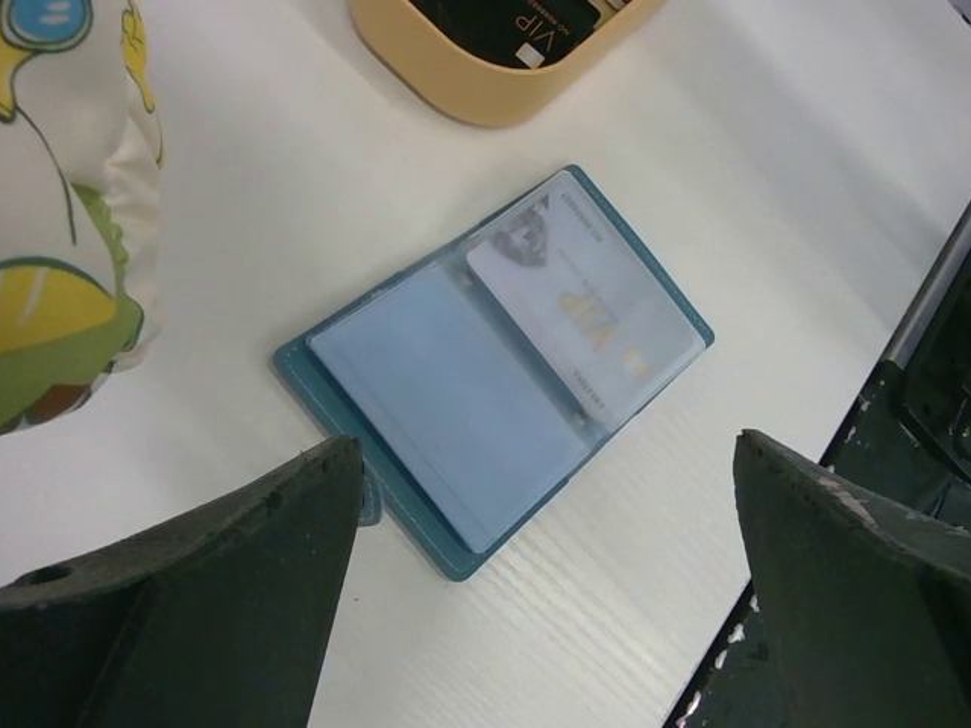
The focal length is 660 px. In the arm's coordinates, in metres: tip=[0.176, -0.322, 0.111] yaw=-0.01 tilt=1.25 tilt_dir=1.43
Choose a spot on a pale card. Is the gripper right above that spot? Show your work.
Pale card: at (587, 311)
Spot straight below the gripper: (456, 502)
Error right in the picture ≈ 0.049 m
Error up in the picture ≈ 0.077 m
Picture right, in the arm's axes = (cos(yaw), sin(yaw)) = (cos(-0.01), sin(-0.01)) = (1.000, -0.010)
Picture up, in the arm's axes = (-sin(yaw), cos(yaw)) = (0.010, 1.000)
Move = error right · picture right + error up · picture up = 0.049 · (1.000, -0.010) + 0.077 · (0.010, 1.000) = (0.050, 0.077) m
New position = tip + move = (0.176, -0.322) + (0.050, 0.077) = (0.226, -0.245) m
Distance to move = √(0.050² + 0.077²) = 0.092 m
Lined up (within 0.02 m)? 0.092 ≥ 0.02, so no
